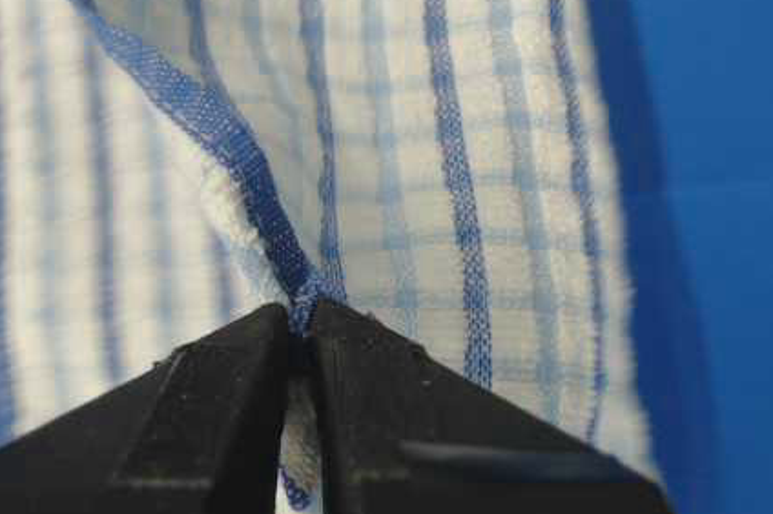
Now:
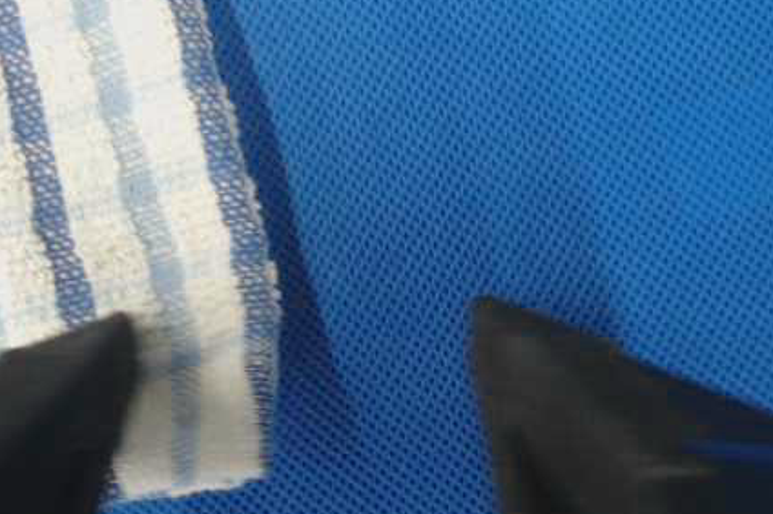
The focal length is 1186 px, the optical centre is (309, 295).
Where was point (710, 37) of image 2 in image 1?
out of view
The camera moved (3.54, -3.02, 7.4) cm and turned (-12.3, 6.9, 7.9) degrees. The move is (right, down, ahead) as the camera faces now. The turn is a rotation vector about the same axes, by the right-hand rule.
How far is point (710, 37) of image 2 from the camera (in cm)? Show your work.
In image 1: out of view, so can't triangulate
Estimated depth ≈ 17.1 cm
